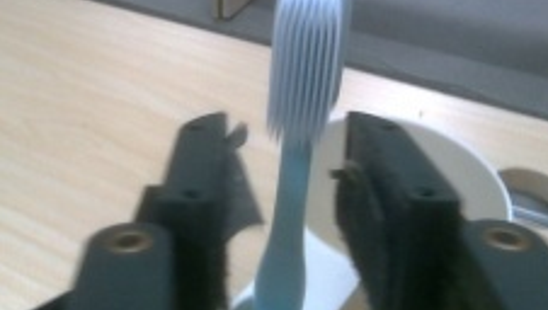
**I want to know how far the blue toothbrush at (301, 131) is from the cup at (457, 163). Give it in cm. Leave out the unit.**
12.3

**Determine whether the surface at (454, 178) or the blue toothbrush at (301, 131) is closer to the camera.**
blue toothbrush at (301, 131)

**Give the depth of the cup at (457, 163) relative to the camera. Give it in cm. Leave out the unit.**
19.3

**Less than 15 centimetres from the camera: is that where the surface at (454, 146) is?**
No

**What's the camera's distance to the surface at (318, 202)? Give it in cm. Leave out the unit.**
19.9

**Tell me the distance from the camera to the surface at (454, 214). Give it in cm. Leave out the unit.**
7.4

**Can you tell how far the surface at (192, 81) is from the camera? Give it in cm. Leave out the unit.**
38.7

